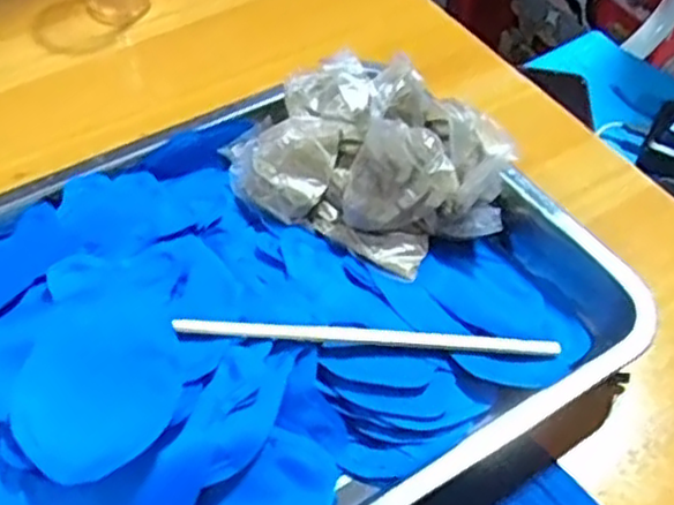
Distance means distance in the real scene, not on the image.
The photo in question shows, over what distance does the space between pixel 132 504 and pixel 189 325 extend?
0.082m

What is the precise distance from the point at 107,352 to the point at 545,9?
1.326m

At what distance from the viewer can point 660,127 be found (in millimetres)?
719

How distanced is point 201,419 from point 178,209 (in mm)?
126

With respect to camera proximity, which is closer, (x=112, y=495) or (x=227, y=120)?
(x=112, y=495)

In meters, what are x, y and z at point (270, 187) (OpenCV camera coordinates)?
(-0.038, -0.037, 0.458)

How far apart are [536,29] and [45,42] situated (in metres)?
1.079

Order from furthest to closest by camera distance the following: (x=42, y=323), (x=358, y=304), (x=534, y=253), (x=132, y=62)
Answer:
(x=132, y=62)
(x=534, y=253)
(x=358, y=304)
(x=42, y=323)

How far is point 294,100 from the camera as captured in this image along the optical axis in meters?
0.510

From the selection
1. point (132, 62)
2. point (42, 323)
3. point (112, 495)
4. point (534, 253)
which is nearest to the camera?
point (112, 495)

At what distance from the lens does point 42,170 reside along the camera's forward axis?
0.552 meters

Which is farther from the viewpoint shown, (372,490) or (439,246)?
(439,246)

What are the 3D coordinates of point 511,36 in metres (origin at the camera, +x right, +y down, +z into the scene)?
(0.337, -0.418, 1.551)

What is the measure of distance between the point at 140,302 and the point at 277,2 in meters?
0.406

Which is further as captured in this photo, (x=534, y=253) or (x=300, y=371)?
(x=534, y=253)

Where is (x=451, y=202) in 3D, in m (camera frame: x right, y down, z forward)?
(0.066, -0.029, 0.461)

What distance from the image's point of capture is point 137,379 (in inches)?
13.69

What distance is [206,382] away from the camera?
0.367 meters

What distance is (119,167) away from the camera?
486 mm

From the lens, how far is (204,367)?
36.6 cm

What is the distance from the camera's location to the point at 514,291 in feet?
1.531

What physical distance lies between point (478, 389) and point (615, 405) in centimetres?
8.5

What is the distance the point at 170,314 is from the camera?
372 millimetres
